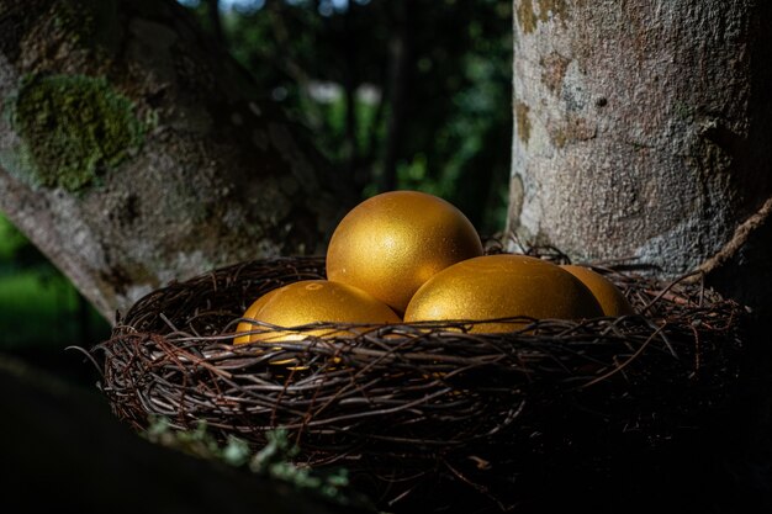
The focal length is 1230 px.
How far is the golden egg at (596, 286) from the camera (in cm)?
39.7
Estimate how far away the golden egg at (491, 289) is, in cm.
36.8
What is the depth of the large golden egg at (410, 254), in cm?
40.2
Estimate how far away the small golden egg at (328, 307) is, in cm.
37.5
